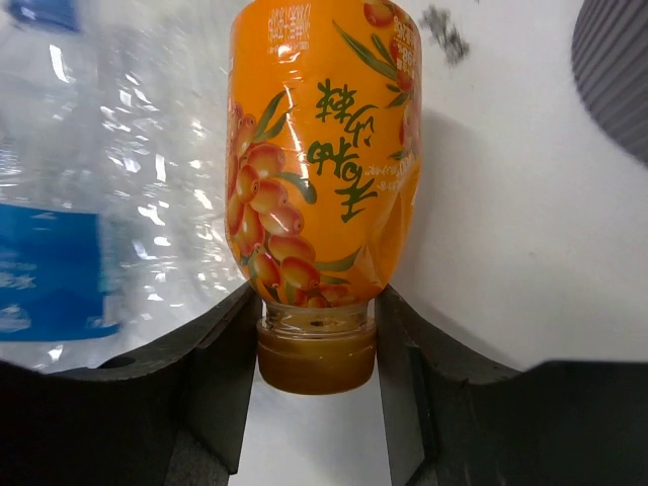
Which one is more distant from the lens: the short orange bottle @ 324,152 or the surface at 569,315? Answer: The surface at 569,315 is the farther one.
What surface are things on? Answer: A white surface
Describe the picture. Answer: A black gripper holds an orange bottle decorated with berries and green writing, with clear plastic bearing a blue label to the left and a dark ribbed object at the upper right.
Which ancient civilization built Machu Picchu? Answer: Machu Picchu was built by the Inca in the 15th century.
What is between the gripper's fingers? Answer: The neck and cap end of an upside-down orange bottle is between the black gripper fingers.
